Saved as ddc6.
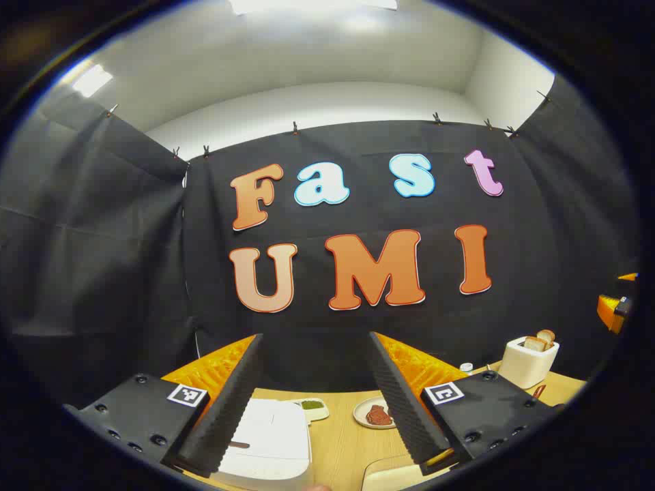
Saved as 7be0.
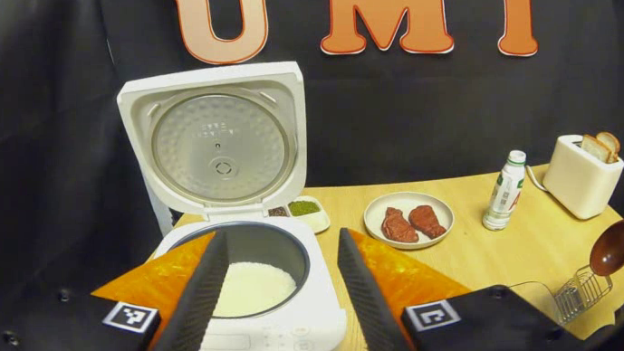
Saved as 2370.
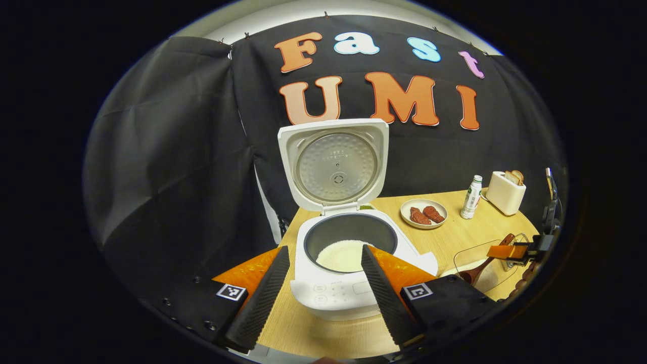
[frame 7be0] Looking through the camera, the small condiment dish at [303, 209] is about 71 cm away.
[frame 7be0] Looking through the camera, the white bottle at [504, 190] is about 49 cm away.
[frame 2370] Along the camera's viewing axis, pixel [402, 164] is 71 cm out.
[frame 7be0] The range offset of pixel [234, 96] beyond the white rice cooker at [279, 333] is 7 cm.
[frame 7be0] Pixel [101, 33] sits 70 cm from the camera.
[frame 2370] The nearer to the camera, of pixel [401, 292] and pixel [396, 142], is pixel [401, 292].
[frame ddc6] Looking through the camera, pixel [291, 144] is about 98 cm away.
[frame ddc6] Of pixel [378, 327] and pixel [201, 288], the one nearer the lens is pixel [378, 327].
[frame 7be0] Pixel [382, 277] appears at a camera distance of 11 cm.
